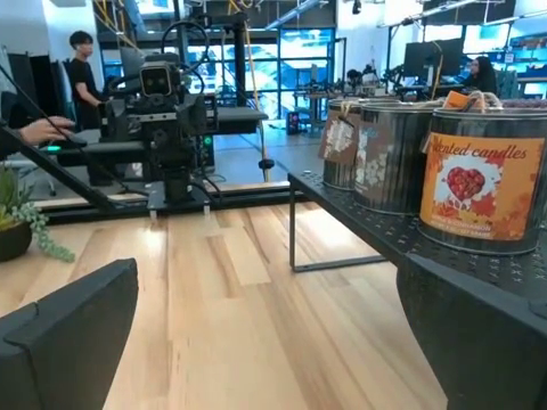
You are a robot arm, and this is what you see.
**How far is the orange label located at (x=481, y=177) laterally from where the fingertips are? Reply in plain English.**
The side offset from the fingertips to the orange label located at (x=481, y=177) works out to 14.5 cm right.

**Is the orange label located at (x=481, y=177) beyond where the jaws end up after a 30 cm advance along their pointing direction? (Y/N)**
N

